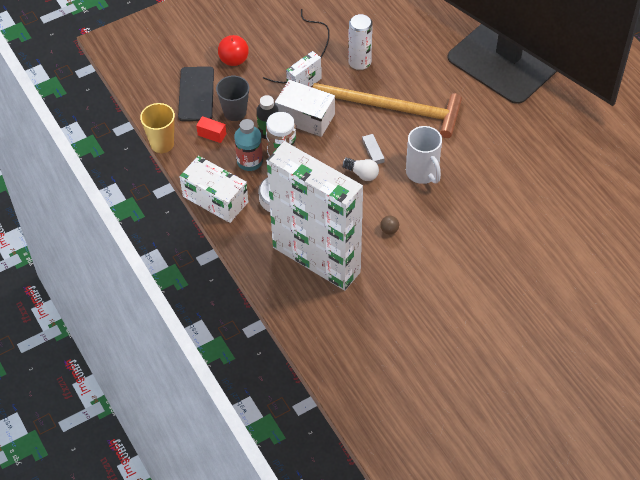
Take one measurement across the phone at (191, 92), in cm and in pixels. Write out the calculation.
Real span: about 7.5 cm
Endpoints: (179, 92), (212, 94)
Apparent span = sqrt((212 - 179)^2 + (94 - 92)^2) = 33 px
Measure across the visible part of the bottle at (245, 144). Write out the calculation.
Real span: about 5.5 cm
Endpoints: (235, 146), (261, 143)
Apparent span = sqrt((261 - 235)^2 + (146 - 143)^2) = 26 px
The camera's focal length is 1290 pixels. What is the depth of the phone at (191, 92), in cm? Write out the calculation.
Distance from the camera = focal length * real span / apparent span = 1290 * 7.5 / 33 = 293.2 cm
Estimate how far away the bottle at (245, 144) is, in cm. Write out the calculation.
Distance from the camera = focal length * real span / apparent span = 1290 * 5.5 / 26 = 272.9 cm
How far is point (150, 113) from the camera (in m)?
2.80
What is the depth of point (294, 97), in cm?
284.1
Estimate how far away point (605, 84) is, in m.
2.77
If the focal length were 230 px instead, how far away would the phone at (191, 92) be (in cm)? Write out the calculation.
Distance from the camera = focal length * real span / apparent span = 230 * 7.5 / 33 = 52.3 cm
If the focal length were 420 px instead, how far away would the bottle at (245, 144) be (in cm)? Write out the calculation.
Distance from the camera = focal length * real span / apparent span = 420 * 5.5 / 26 = 88.8 cm
